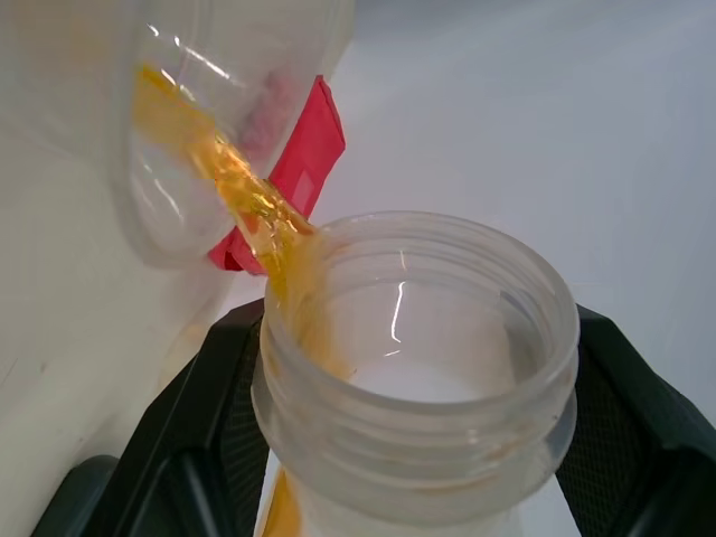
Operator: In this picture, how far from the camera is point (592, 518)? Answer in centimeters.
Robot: roughly 6.9 centimeters
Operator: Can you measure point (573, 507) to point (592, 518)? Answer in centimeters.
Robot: roughly 0.4 centimeters
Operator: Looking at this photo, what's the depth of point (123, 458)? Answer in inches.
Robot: roughly 2.4 inches
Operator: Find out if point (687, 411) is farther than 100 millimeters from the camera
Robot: no
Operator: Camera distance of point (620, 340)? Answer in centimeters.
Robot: roughly 7.3 centimeters
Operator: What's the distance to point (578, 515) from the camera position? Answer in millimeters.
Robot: roughly 71 millimeters
